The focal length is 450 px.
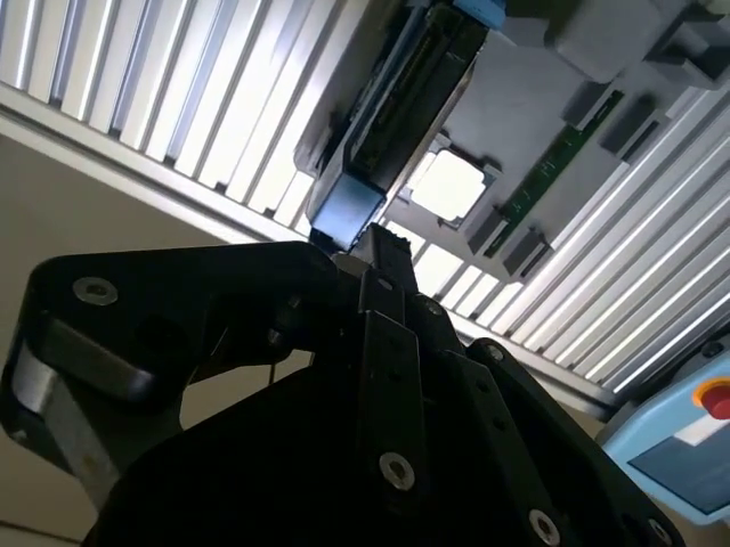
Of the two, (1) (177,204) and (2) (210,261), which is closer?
(2) (210,261)

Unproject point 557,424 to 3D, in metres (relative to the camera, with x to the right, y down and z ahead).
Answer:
(0.043, 0.034, 0.100)

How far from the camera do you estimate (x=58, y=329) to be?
66 millimetres

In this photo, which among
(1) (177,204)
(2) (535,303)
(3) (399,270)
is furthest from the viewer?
(2) (535,303)

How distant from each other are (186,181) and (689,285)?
1.375 ft

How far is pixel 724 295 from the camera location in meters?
0.385

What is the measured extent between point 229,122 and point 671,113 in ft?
0.997

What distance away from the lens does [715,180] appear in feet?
1.081

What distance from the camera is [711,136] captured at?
0.313 metres

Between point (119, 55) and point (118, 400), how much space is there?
0.304 m

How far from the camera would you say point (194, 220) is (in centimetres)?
35.4

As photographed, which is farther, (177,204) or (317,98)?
(177,204)

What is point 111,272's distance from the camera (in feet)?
0.260

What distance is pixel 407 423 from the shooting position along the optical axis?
0.075 meters

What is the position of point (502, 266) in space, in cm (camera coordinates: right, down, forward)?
(11.1, -0.4, 35.9)

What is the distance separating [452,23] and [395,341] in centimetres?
11.2

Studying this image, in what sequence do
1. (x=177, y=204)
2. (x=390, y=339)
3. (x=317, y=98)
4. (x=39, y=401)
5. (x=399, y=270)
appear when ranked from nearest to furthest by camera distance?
(x=39, y=401)
(x=390, y=339)
(x=399, y=270)
(x=317, y=98)
(x=177, y=204)

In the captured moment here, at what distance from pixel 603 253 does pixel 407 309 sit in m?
0.302

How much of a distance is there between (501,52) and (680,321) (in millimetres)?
294

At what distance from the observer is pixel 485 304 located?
0.393 m

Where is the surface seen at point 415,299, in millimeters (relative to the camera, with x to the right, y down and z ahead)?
(15, 8, 128)

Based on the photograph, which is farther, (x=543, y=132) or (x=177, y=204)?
(x=177, y=204)

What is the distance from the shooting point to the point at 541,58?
0.284 metres
